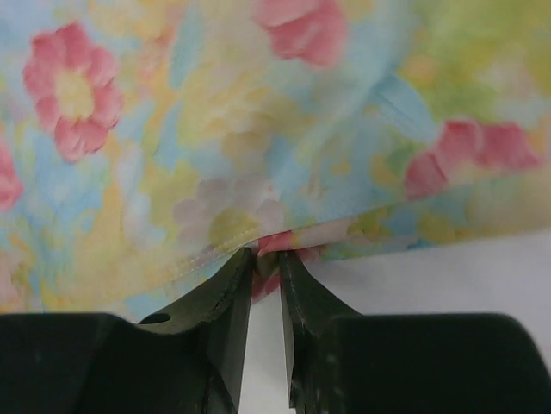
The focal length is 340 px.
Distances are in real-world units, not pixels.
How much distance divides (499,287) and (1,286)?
0.827 feet

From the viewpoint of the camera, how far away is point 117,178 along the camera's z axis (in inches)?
6.36

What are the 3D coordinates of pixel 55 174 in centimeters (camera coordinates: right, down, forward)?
(-11.2, -1.8, 17.0)

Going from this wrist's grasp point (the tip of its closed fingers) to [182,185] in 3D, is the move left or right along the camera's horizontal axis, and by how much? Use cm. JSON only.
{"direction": "left", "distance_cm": 3.7}

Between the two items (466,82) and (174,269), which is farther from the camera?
(174,269)

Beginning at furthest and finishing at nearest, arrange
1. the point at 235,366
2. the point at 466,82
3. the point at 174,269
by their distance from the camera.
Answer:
the point at 174,269 → the point at 466,82 → the point at 235,366

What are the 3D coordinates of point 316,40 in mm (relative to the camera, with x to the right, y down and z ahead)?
(15, -65, 129)

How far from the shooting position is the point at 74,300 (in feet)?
0.583

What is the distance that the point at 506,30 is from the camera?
115 mm

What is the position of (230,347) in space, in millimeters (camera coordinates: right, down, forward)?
(-11, 33, 80)

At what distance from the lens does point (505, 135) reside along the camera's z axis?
4.84 inches

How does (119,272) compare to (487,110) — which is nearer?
(487,110)

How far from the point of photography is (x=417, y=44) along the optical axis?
0.403 ft

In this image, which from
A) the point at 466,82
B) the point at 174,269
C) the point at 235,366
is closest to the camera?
the point at 235,366

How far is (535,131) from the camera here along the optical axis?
120mm

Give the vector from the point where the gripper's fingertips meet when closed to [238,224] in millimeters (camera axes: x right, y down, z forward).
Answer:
(-12, -12, 3)

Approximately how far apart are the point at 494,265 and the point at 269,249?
3.65 inches

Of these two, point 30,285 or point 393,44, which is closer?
point 393,44

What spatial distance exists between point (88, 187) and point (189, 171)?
0.192 feet

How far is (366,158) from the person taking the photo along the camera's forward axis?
5.29 inches

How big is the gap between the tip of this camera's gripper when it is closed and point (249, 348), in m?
0.053

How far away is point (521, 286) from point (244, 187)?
0.397 ft

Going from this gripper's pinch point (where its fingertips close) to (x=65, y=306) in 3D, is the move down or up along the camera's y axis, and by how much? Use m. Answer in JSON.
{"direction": "down", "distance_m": 0.033}

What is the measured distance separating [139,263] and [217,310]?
10.2 cm

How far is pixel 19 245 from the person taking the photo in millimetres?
183

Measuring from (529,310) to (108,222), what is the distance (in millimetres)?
191

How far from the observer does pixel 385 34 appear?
0.124 meters
